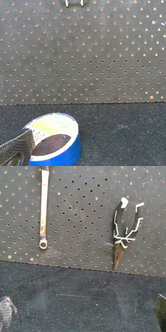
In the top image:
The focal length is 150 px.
(1) The tape roll at (x=63, y=154): lateral and vertical shift needed to align the TCP?
Solution: Move 5.5 cm to the left and 10.9 cm down to align with the tape roll at (x=63, y=154).
(2) Along the approach axis only, how far from the fingertips to the tape roll at (x=63, y=154)?
Solution: 6.2 cm or so.
